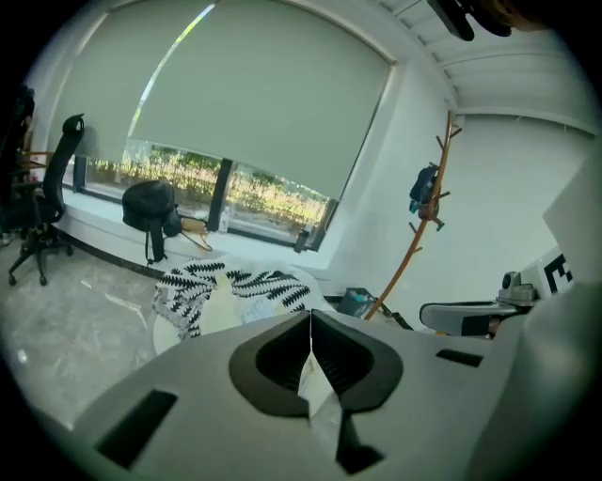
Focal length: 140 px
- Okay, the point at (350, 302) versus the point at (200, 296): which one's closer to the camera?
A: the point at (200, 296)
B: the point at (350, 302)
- A
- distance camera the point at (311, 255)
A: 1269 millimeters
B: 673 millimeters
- A
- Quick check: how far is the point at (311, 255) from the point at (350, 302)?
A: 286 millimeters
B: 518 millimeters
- B
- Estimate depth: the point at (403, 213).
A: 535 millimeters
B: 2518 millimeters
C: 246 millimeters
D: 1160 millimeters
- D
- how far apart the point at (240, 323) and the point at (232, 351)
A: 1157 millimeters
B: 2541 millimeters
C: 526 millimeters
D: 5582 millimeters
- C
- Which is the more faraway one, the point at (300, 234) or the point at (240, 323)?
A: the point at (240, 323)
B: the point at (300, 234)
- B
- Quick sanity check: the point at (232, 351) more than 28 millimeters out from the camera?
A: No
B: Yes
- B
